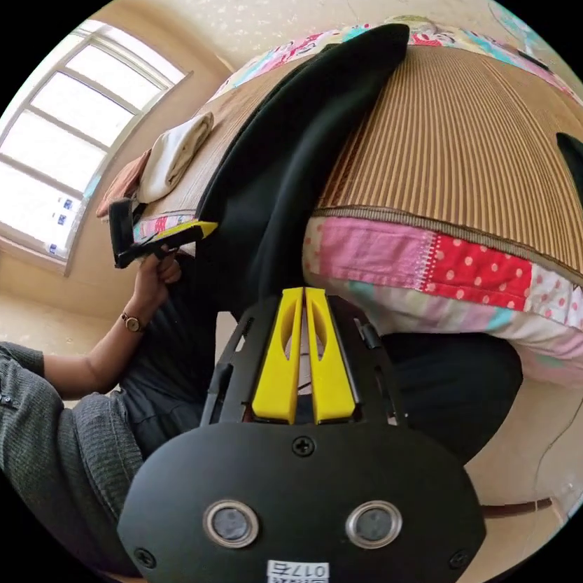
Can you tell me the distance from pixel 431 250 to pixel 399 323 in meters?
0.11

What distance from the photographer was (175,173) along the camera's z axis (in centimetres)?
48.3

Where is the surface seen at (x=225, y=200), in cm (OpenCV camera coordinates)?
(-10.9, -14.8, 29.3)

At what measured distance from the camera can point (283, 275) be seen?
23.5 cm

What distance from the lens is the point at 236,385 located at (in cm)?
6.6

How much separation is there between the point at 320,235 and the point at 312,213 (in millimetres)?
32

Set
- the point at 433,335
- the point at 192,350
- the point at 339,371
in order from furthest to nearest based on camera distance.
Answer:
the point at 192,350, the point at 433,335, the point at 339,371

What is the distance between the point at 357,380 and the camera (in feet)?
0.21

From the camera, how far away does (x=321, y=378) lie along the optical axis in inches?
2.67

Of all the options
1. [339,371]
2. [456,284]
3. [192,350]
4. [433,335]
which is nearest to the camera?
[339,371]

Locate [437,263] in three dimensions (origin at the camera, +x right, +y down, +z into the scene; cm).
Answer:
(13.1, -2.6, 14.6)

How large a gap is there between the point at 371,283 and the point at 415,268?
0.05 m

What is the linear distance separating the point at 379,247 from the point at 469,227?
92 millimetres

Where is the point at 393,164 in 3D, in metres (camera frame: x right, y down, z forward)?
(0.115, -0.146, 0.178)

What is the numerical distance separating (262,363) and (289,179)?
21.4 cm

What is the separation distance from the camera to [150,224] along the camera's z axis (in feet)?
1.75

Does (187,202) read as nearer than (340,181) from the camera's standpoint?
No

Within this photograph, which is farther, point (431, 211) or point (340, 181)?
point (340, 181)

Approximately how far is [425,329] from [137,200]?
956 millimetres

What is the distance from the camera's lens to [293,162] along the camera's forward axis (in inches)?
8.54

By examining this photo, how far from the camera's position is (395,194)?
16.8 cm

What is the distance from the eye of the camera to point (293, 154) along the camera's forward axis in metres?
0.23

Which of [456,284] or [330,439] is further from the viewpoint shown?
[456,284]
